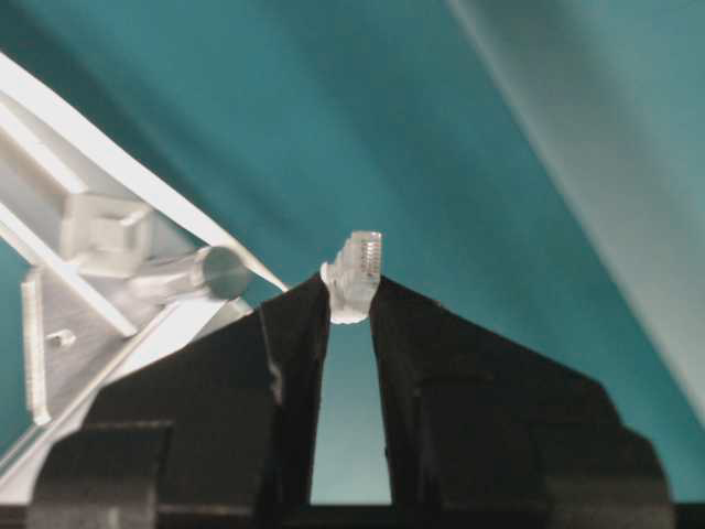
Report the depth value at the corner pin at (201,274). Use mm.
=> Looks like 147 millimeters.
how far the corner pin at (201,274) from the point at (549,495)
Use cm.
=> 9.5 centimeters
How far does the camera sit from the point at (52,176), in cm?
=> 18.6 centimeters.
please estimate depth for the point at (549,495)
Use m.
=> I'd estimate 0.069 meters.
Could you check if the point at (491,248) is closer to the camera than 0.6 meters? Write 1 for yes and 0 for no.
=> 1
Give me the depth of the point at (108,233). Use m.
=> That's 0.183 meters.
